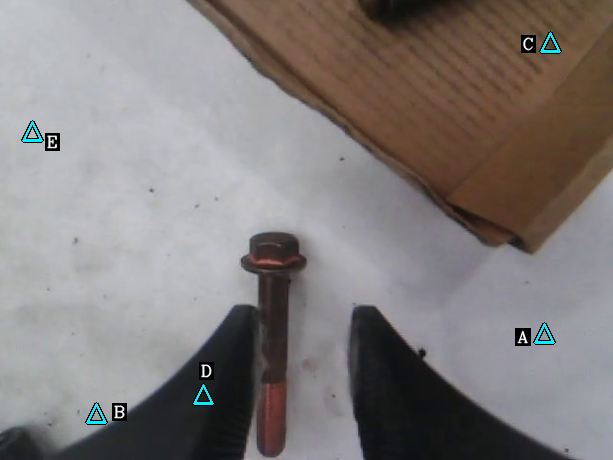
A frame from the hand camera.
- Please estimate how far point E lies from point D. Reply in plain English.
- Estimated: 4.5 in.
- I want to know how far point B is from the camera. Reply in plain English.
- 6.3 in or so.
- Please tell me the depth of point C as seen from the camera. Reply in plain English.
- Close to 6.0 in.
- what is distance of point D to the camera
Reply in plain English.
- Around 3.0 in.
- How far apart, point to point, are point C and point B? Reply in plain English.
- Estimated: 7.6 in.
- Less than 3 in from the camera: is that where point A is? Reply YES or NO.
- NO
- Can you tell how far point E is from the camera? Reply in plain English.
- I'd estimate 5.9 in.
